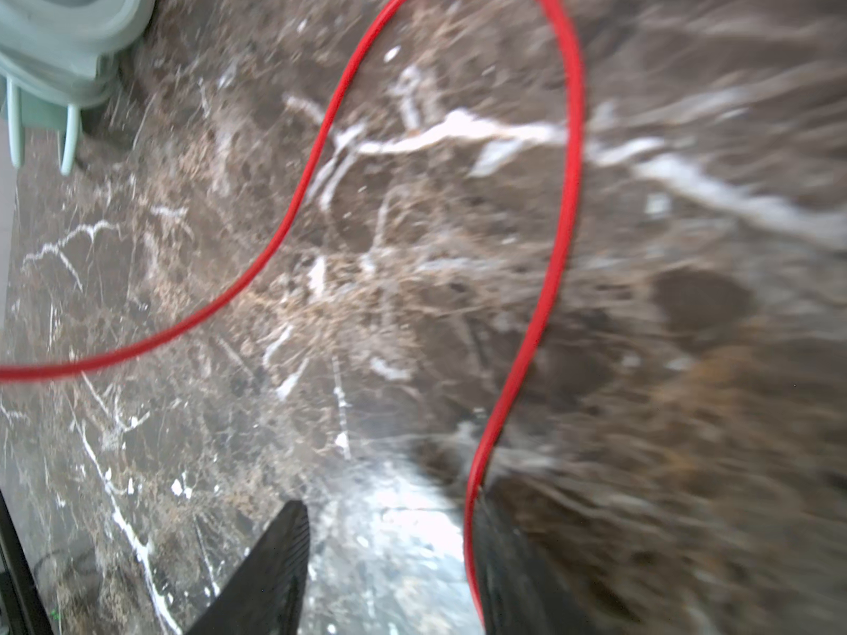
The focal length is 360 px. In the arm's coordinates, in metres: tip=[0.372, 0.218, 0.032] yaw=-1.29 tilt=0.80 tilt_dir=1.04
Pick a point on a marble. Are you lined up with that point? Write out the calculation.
Marble: pixel (697, 466)
Going straight down, the gripper lands at: (423, 493)
Gap right in the image ≈ 0.065 m
Gap up in the image ≈ 0.019 m
Image right, in the arm's axes = (cos(yaw), sin(yaw)) = (cos(-1.29), sin(-1.29)) = (0.277, -0.961)
Image up, in the arm's axes = (-sin(yaw), cos(yaw)) = (0.961, 0.277)
Move = gap right * image right + gap up * image up = 0.065 * (0.277, -0.961) + 0.019 * (0.961, 0.277) = (0.036, -0.057) m
Target = tip + move = (0.372, 0.218) + (0.036, -0.057) = (0.408, 0.161) m
Distance to move = sqrt(0.036^2 + (-0.057)^2) = 0.067 m
Lined up (within 0.02 m)? 0.067 >= 0.02, so no
